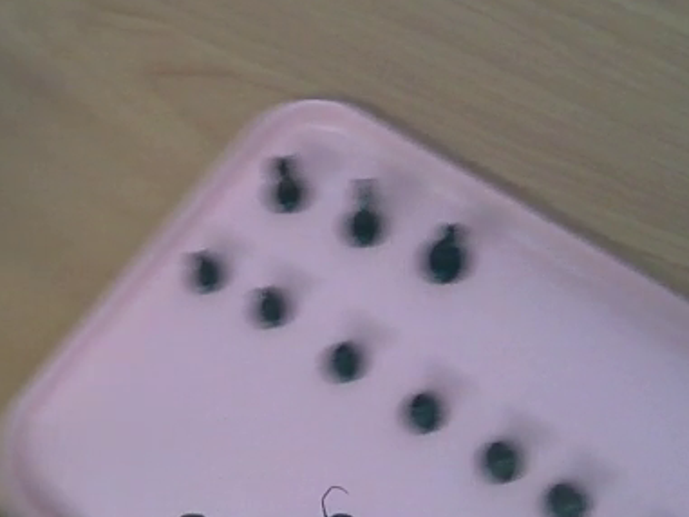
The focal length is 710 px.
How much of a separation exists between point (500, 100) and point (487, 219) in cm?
6.3

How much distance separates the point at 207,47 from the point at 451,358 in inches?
7.64

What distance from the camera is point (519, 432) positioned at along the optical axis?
0.278 metres

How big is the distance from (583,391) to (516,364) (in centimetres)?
2.7

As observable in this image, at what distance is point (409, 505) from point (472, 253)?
0.107 meters

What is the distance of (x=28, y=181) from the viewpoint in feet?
1.070

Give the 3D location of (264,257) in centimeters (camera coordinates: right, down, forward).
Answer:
(-3.5, 0.0, 30.7)

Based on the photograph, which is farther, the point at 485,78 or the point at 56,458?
the point at 485,78

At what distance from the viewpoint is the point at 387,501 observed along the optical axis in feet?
0.878

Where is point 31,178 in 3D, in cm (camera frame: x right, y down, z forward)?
(-15.0, -3.9, 32.7)

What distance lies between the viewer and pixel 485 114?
33.6 cm

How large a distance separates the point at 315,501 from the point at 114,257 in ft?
0.455

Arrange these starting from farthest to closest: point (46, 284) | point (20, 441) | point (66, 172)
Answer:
point (66, 172), point (46, 284), point (20, 441)

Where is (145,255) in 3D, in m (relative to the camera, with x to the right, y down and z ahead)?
(-0.086, -0.001, 0.299)

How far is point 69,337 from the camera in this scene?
29.6 cm

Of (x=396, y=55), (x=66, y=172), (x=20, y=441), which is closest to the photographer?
(x=20, y=441)

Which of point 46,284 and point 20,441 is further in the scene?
point 46,284

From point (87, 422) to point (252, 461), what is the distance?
71mm

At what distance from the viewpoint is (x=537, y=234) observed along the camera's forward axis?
30.6 centimetres

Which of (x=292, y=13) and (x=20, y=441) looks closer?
(x=20, y=441)

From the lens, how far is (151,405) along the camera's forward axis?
28.2 cm

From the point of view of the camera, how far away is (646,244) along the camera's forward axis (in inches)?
12.22

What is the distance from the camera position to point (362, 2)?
363 mm
